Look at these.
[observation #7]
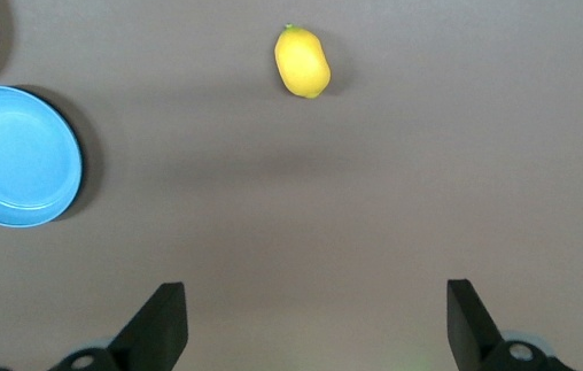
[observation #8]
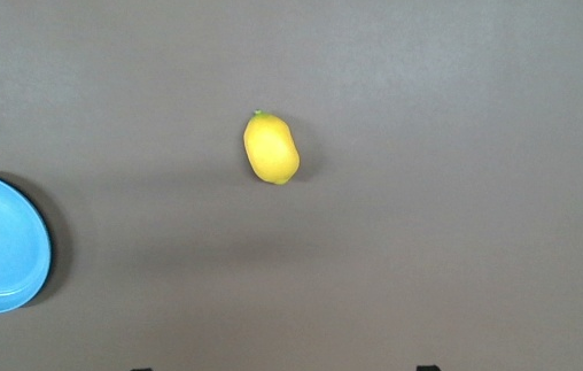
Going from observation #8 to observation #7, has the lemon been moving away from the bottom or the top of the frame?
the bottom
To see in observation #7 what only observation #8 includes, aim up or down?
up
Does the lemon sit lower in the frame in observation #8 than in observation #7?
yes
